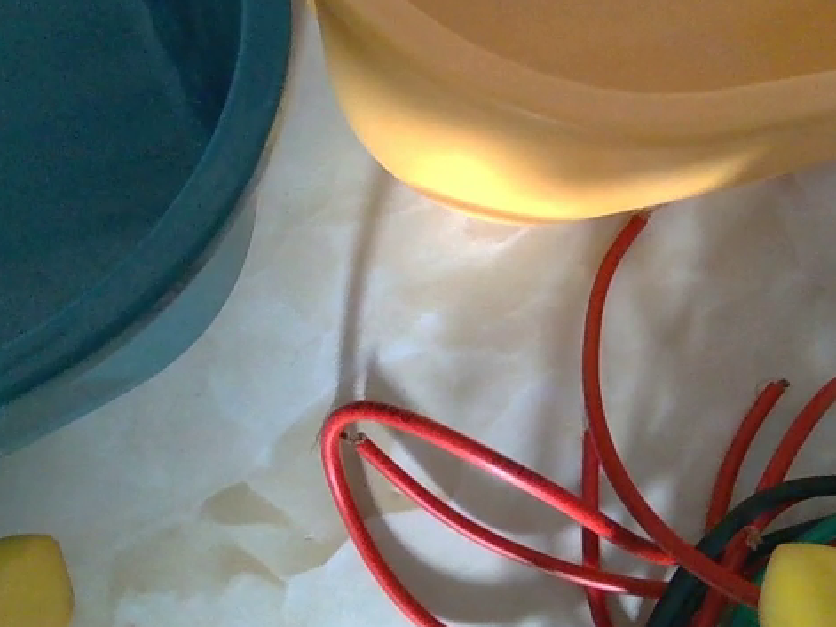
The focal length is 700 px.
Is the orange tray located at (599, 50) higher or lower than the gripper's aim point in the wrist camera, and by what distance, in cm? 5.8 up
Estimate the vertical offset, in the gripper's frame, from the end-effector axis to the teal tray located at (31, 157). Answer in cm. 4.1 up
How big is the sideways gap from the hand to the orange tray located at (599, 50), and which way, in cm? 4.1 to the right
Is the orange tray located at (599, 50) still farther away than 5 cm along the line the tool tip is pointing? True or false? true
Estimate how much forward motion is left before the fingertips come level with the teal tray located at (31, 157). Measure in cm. 6.9
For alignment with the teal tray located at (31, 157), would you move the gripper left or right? left
